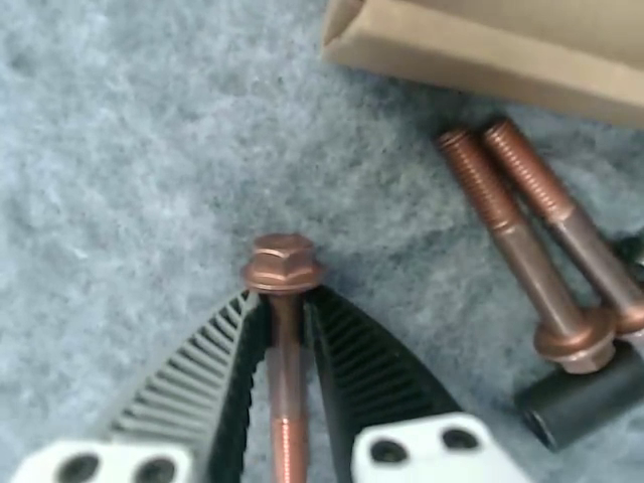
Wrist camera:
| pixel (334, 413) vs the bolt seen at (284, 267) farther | the bolt seen at (284, 267) |
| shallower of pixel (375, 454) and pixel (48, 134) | pixel (375, 454) |
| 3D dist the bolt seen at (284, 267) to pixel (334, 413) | 3.8 centimeters |
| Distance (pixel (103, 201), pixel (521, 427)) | 14.0 centimeters |
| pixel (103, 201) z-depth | 12.3 centimeters |
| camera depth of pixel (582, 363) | 12.7 centimeters |
